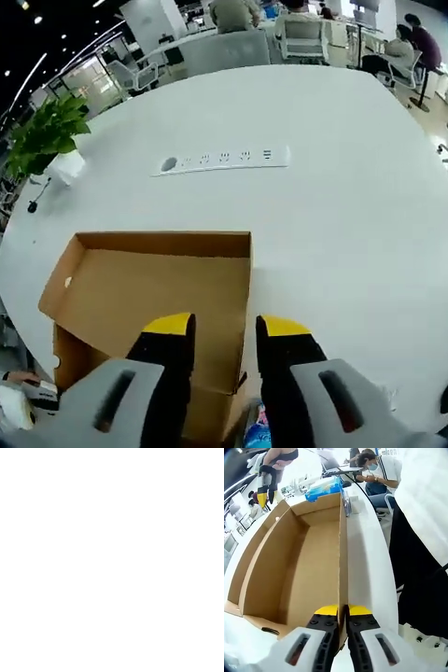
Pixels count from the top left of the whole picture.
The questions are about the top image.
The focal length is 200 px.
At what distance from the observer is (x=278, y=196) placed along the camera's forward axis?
0.311m

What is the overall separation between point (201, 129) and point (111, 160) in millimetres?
300

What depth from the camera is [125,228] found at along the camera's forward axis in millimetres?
365

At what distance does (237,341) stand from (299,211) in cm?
21.0

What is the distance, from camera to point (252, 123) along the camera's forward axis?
0.419 metres

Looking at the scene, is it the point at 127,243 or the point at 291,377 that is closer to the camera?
the point at 291,377

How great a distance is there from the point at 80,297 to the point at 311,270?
34.0 cm

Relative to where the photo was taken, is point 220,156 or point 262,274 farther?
point 220,156

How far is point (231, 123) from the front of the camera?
1.429 ft

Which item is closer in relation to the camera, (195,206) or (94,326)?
(94,326)

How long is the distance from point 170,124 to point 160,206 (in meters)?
0.302

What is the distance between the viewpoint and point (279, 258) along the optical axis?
26.5 centimetres

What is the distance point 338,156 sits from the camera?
0.318m

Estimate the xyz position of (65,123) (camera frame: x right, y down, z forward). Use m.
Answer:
(-0.490, -0.323, 0.403)

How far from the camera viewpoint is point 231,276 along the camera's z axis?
21.6 cm

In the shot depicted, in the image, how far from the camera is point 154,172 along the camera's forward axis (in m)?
0.421

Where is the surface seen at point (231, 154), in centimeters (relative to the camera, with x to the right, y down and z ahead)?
(1.5, -14.1, 38.3)
